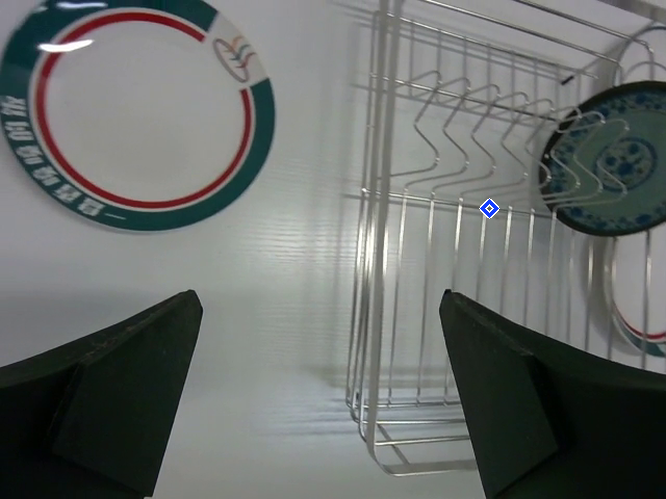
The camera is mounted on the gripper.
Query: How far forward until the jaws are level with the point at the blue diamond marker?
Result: 22.9 cm.
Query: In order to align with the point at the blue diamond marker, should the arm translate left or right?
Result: Right.
